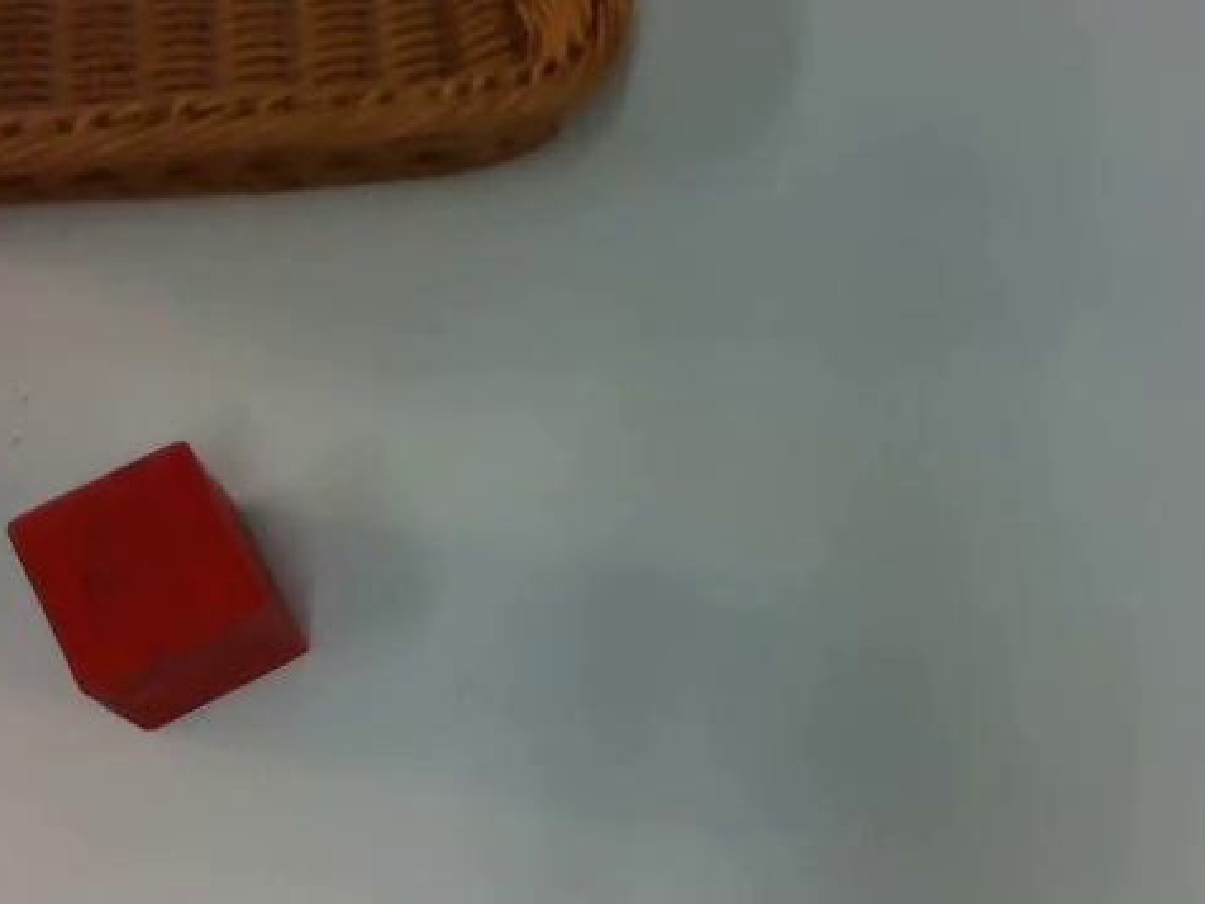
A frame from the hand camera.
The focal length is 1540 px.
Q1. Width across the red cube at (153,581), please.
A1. 5.3 cm.

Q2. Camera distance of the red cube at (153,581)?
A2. 38.3 cm.

